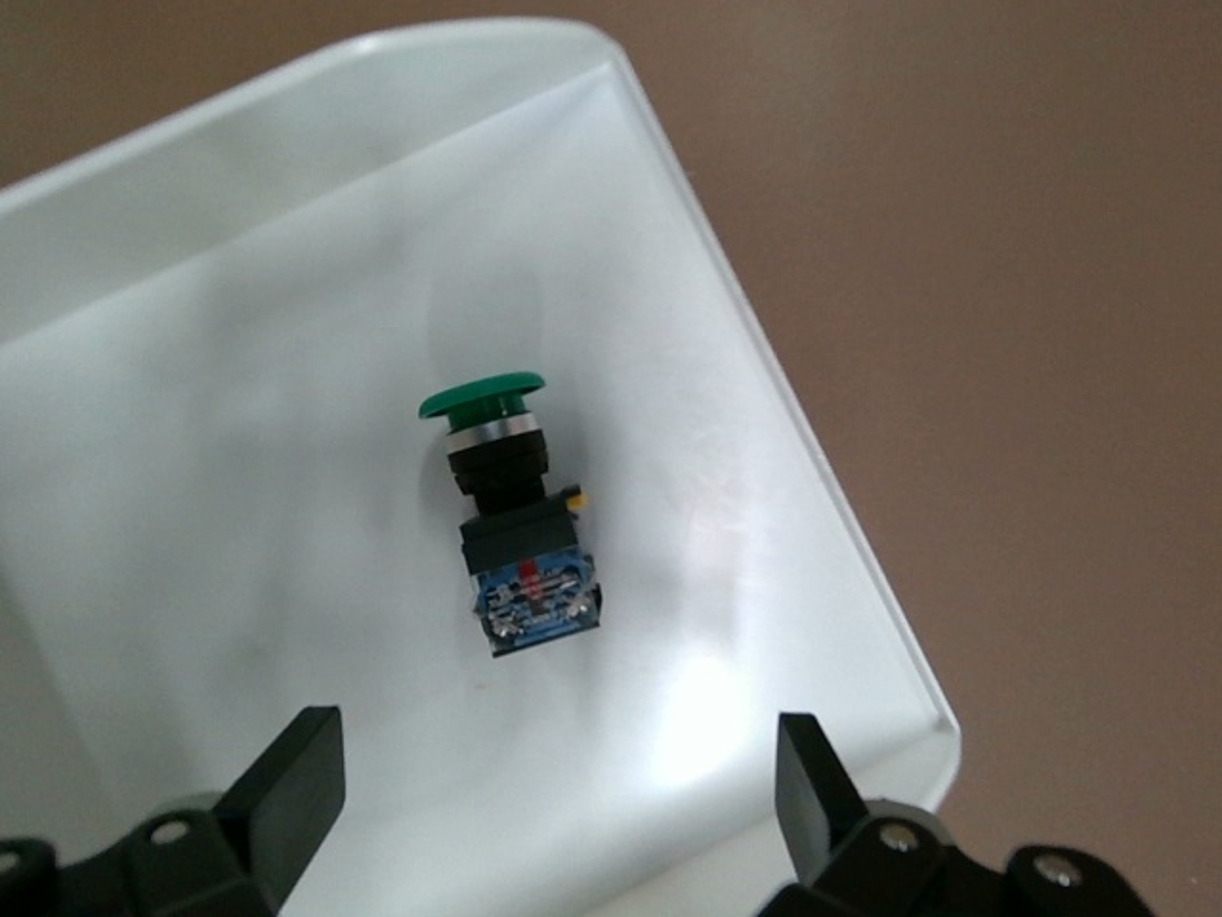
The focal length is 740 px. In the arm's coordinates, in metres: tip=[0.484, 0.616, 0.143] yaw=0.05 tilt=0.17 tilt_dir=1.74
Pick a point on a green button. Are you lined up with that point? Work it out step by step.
Green button: pixel (512, 526)
Spot straight below the gripper: (584, 659)
Error right in the picture ≈ -0.018 m
Error up in the picture ≈ 0.044 m
Picture right, in the arm's axes = (cos(yaw), sin(yaw)) = (cos(0.05), sin(0.05)) = (0.999, 0.050)
Picture up, in the arm's axes = (-sin(yaw), cos(yaw)) = (-0.050, 0.999)
Move = error right × picture right + error up × picture up = -0.018 × (0.999, 0.050) + 0.044 × (-0.050, 0.999) = (-0.020, 0.043) m
New position = tip + move = (0.484, 0.616) + (-0.020, 0.043) = (0.464, 0.659) m
Length of the move = √((-0.020)² + 0.043²) = 0.047 m
Lined up (within 0.02 m)? 0.047 ≥ 0.02, so no
